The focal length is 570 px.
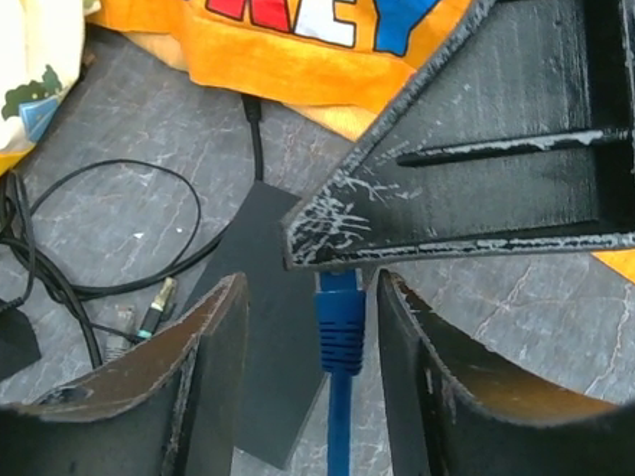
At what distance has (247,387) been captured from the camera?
33.5cm

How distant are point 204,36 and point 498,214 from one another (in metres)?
0.303

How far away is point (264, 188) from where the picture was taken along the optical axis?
1.274 feet

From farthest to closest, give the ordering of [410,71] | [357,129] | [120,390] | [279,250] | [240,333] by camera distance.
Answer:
[357,129]
[410,71]
[279,250]
[240,333]
[120,390]

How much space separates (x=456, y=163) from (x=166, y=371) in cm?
8.2

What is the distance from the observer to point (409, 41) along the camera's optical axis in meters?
0.370

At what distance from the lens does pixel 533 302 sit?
0.374m

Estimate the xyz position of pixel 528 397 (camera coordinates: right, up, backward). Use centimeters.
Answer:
(2.7, -2.0, -7.2)

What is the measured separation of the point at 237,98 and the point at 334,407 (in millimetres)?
341

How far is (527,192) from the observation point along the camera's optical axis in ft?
0.431

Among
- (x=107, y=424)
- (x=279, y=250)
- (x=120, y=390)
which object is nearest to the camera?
(x=107, y=424)

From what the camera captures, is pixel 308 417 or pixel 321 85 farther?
pixel 321 85

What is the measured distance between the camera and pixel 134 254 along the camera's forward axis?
0.398 meters

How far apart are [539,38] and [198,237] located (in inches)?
12.26

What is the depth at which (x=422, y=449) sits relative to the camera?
0.081m

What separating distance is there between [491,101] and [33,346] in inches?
13.41

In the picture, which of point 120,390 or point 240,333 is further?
point 240,333

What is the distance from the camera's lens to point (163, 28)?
0.438 meters

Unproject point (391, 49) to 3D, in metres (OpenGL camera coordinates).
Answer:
(0.051, 0.129, -0.382)

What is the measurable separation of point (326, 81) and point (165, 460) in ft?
1.187

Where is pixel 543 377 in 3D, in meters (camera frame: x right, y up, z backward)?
(0.141, -0.087, -0.355)

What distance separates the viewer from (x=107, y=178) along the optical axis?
424mm

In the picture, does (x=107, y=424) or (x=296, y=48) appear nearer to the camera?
(x=107, y=424)
